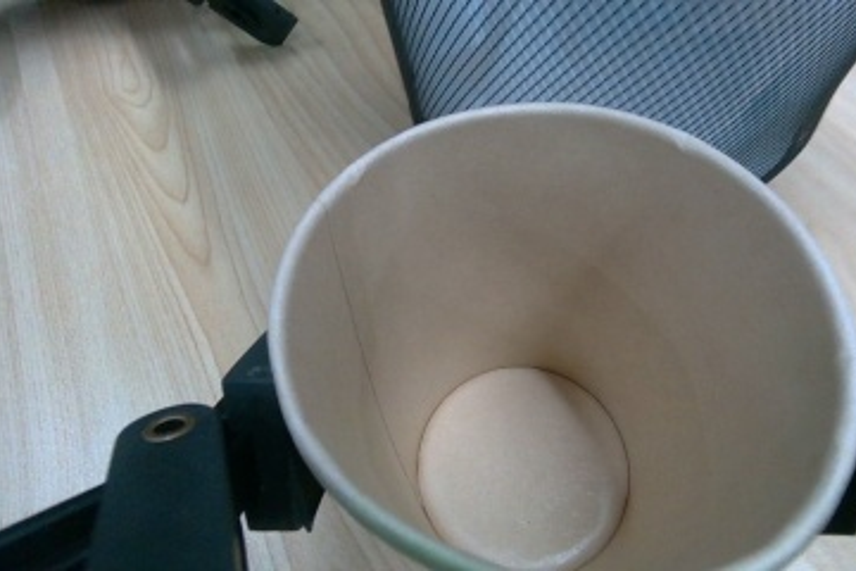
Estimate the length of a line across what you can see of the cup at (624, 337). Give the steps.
Physical size ≈ 7.6 cm
Edges: (269, 337), (854, 337)
Size in the image = 854 - 269 = 585 px
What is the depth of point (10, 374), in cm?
20.3
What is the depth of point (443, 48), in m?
0.174
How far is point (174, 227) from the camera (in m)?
0.236
